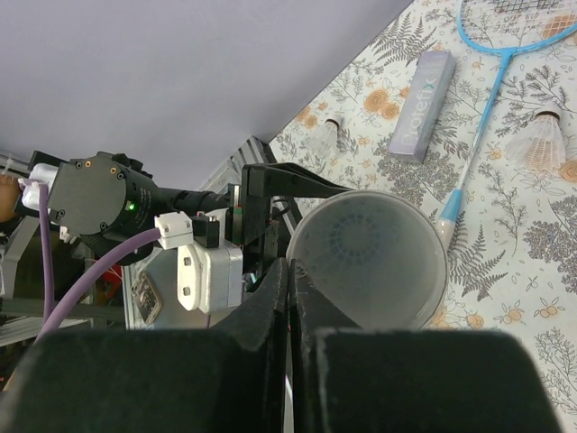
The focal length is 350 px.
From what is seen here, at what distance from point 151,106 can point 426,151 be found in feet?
1.670

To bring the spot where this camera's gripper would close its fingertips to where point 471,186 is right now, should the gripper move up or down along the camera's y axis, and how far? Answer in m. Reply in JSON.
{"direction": "up", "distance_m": 0.066}

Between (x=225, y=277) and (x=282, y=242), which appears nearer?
(x=225, y=277)

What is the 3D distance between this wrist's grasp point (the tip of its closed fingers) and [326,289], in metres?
0.035

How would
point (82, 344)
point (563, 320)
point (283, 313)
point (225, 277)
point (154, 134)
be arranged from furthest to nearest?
1. point (154, 134)
2. point (563, 320)
3. point (225, 277)
4. point (283, 313)
5. point (82, 344)

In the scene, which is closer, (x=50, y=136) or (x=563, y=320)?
(x=563, y=320)

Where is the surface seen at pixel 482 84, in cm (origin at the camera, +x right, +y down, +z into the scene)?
(27.7, -19.8, 50.8)

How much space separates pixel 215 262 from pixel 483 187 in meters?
0.404

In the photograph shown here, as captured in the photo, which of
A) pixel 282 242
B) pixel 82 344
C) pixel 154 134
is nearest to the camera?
pixel 82 344

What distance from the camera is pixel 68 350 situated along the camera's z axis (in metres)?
0.032

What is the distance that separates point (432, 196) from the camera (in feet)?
1.677

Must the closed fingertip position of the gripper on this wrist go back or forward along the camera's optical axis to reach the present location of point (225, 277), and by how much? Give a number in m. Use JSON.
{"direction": "forward", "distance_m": 0.068}

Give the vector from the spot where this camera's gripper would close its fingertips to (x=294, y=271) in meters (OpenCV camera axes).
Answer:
(0.003, -0.002, -0.027)

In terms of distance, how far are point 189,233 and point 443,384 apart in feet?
0.634

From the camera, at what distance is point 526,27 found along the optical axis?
0.489 m

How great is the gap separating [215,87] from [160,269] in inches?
18.57

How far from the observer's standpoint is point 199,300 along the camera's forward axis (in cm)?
21.9

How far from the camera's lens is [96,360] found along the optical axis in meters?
0.032

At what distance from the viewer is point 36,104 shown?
1.977ft

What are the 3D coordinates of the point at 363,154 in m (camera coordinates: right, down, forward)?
(0.123, -0.113, 0.608)

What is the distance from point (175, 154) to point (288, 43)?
1.106 feet

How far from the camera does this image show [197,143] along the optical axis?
30.86 inches

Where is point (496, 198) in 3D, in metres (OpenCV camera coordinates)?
(0.266, -0.029, 0.456)

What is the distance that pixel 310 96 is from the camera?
0.784 m

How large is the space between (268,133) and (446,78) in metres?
0.418

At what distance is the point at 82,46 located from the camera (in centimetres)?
55.7

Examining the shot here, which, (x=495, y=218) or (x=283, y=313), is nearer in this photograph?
(x=283, y=313)
